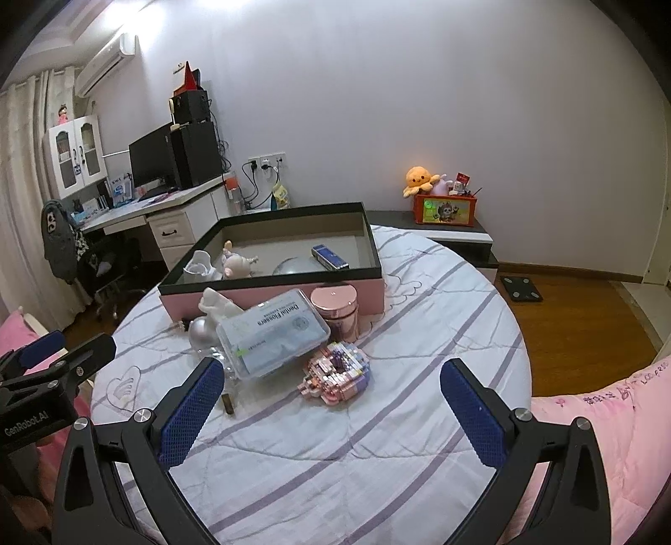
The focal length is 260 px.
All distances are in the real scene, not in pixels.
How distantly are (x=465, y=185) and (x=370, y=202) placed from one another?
1.893 ft

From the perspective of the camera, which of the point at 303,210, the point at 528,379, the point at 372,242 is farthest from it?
the point at 303,210

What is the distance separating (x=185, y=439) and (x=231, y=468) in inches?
4.92

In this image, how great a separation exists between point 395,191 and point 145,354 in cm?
144.2

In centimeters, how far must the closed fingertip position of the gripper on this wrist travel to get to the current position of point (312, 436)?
9.3

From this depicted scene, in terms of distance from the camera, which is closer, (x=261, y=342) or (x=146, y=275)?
(x=261, y=342)

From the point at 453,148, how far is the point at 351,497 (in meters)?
1.549

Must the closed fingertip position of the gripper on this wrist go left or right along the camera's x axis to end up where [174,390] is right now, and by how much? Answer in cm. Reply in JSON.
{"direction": "left", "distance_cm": 5.8}

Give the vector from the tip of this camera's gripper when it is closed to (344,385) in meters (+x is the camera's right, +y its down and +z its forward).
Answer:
(0.011, 0.042, 0.067)

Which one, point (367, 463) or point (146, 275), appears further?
point (146, 275)

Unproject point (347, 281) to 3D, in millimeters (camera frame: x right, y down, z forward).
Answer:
(18, -7, 266)

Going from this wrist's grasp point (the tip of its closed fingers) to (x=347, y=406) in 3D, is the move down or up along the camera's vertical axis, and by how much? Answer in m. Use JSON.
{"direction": "down", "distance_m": 0.061}

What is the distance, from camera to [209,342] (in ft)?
0.769

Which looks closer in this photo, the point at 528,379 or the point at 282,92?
the point at 528,379

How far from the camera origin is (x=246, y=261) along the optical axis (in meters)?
0.354

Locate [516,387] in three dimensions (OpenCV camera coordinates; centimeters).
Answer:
(16.9, 9.1, 17.6)

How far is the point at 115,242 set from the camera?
56.94 inches

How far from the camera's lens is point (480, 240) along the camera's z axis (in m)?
1.077

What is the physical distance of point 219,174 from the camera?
1389 mm

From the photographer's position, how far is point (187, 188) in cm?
122.6

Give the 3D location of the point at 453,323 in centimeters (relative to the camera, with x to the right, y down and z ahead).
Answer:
(13.5, 3.9, 25.6)

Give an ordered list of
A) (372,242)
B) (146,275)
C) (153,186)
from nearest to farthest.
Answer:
(372,242) < (153,186) < (146,275)

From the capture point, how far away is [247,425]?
0.612 feet

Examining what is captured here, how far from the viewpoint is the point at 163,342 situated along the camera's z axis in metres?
0.275

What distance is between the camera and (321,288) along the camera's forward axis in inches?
10.14

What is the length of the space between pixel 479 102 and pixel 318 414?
1.609 metres

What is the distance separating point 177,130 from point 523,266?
2.333 m
